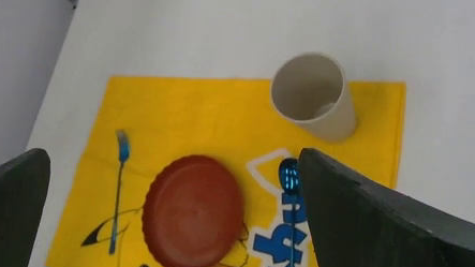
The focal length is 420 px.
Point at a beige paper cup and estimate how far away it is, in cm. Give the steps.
Pixel: (310, 91)
Edges: (300, 54), (321, 138)
Span in pixels = sqrt((321 - 300)^2 + (138 - 54)^2) = 87 px
True span ≈ 10.8 cm
Depth = focal length * true span / span in pixels = 420 * 10.8 / 87 = 52.1 cm
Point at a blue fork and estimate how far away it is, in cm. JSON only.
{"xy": [124, 150], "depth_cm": 75.8}
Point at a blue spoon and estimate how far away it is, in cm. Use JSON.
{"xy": [288, 177], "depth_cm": 55.9}
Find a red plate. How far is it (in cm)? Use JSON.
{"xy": [194, 201], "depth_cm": 63.8}
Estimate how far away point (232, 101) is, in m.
0.674
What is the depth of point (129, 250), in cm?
67.0
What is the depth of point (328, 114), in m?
0.449
